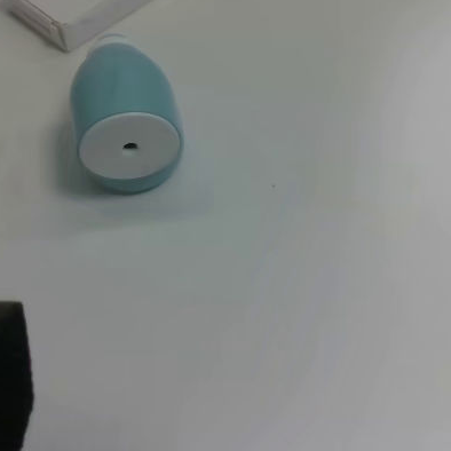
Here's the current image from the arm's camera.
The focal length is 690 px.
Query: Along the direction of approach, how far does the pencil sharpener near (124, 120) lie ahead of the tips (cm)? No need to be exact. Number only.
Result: 27
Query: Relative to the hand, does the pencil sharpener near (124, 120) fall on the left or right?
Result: left
